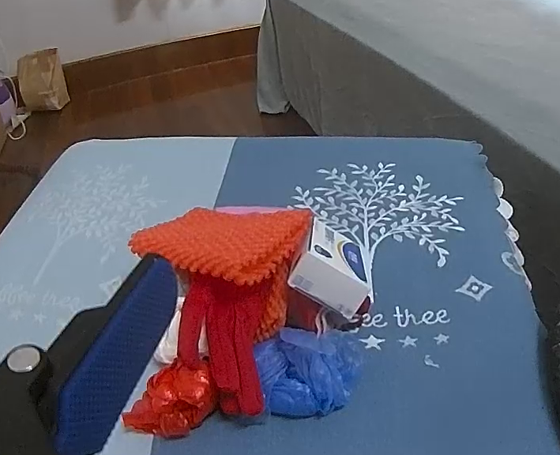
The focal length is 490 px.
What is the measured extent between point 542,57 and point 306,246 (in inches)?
35.76

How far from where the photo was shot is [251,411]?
32.4 centimetres

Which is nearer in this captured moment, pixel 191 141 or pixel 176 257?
pixel 176 257

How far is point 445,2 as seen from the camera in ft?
4.418

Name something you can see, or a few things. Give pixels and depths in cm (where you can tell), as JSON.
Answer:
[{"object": "red crumpled wrapper", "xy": [163, 402], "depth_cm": 32.6}, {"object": "blue table cloth", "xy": [390, 445], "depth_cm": 31.9}, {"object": "orange foam net", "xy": [223, 243]}, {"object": "blue crumpled bag", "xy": [307, 370], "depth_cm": 33.4}]

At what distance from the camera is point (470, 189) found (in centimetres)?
53.7

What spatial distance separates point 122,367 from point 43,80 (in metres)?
2.260

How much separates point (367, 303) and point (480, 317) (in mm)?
104

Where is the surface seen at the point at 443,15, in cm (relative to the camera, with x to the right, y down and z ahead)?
(45.7, -59.8, 122.7)

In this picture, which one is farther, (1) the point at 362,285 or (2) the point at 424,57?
(2) the point at 424,57

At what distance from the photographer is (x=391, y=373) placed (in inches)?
14.43

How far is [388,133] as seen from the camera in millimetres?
1162

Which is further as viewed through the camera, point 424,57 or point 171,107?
point 171,107

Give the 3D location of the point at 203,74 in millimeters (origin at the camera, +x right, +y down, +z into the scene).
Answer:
(-390, -724, 2273)

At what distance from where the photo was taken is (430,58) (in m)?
1.002

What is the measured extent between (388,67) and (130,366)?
1.097 m

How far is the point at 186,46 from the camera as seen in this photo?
222.5cm

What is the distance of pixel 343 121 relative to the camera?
1405mm
